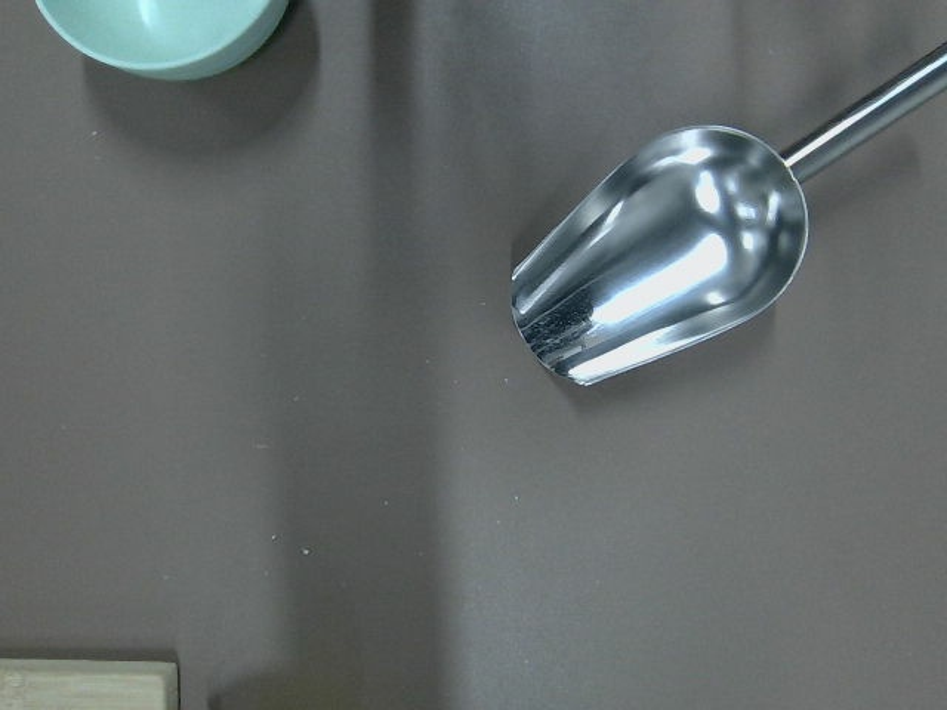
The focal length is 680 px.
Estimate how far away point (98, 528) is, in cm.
37.9
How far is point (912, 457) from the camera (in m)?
0.357
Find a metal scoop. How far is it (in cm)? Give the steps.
Position in the image: (688, 240)
Endpoints: (702, 126), (783, 289)
Size in pixels = sqrt((783 - 702)^2 + (289 - 126)^2) = 182 px
True size: about 8.9 cm
Depth = focal length * true size / size in pixels = 680 * 8.9 / 182 = 33.3 cm
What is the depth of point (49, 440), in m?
0.382
